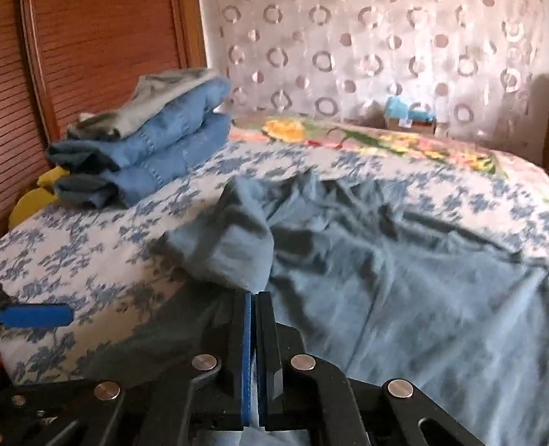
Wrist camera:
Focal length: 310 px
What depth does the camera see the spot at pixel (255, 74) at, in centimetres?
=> 219.4 cm.
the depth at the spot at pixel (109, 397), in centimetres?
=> 5.9 cm.
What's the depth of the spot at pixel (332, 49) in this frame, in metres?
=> 1.901 m.
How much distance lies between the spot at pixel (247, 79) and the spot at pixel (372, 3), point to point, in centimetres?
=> 107.7 cm.
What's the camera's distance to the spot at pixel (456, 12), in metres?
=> 1.467 m.
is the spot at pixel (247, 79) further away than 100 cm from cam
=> Yes.
